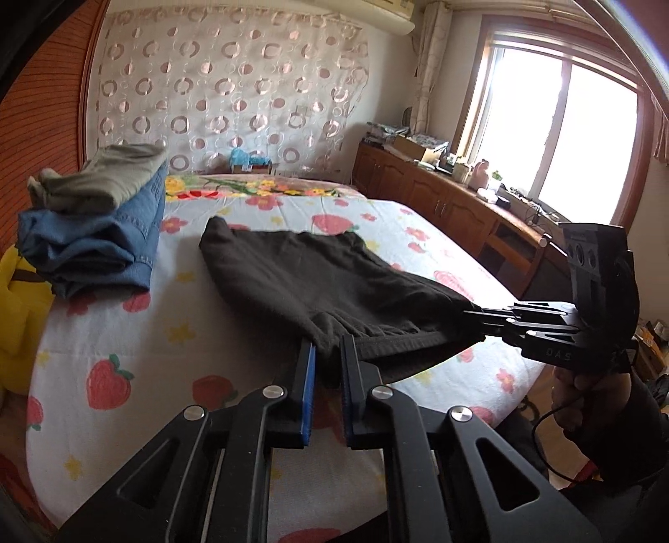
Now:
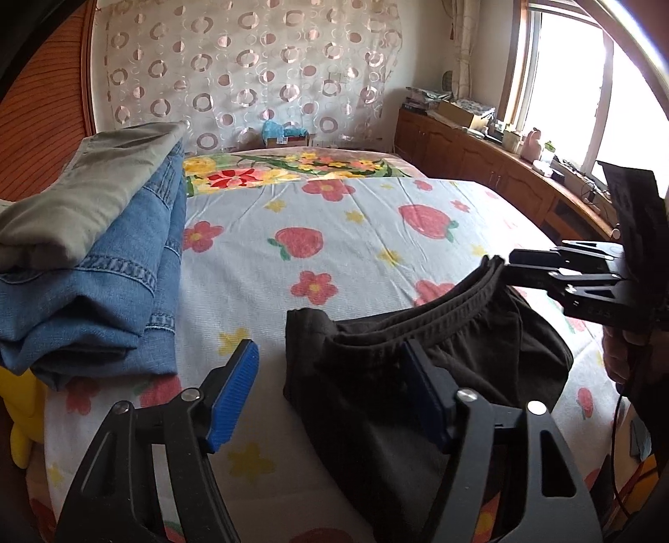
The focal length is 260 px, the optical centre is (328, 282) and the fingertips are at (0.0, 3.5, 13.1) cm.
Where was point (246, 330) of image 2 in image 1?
[193, 273]
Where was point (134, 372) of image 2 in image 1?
[125, 281]
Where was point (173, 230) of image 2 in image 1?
[157, 215]
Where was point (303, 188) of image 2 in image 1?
[246, 201]
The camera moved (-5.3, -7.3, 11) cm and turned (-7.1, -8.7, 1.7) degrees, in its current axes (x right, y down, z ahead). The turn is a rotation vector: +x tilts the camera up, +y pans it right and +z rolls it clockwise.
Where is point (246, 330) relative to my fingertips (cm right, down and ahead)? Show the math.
Same point in image 1: (193, 273)
Lens distortion: significant, but it mostly cancels in the depth
With the camera's turn undone = (193, 273) rotated by (7.1, 8.7, -1.7) degrees = (238, 245)
Disparity in y = 245 − 330 = -85 px
Pixels from centre = 245 − 282 = -37 px
Depth = (focal length × move down − pixels from centre × move ahead) / disparity = (260 × (-7.3) − (-37) × 11) / (-85) = (-1898 − (-407)) / (-85) = -1491 / (-85) = 17.5 cm
Right of the camera ≈ -5.8 cm
Down from the camera ≈ 3.4 cm
From the fingertips = (right, down, depth) − fingertips = (-5.8, 3.4, 17.5) − (0.0, 3.5, 13.1) = (-5.8, -0.1, 4.4) cm
Between the fingers? no
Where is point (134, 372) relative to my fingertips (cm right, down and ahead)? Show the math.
Same point in image 1: (125, 281)
Lens distortion: too large to triangulate
Depth by eye ≈ 11.2 cm
Right of the camera ≈ -11.2 cm
Down from the camera ≈ 5.2 cm
From the fingertips = (right, down, depth) − fingertips = (-11.2, 5.2, 11.2) − (0.0, 3.5, 13.1) = (-11.2, 1.7, -1.9) cm
Between the fingers? no
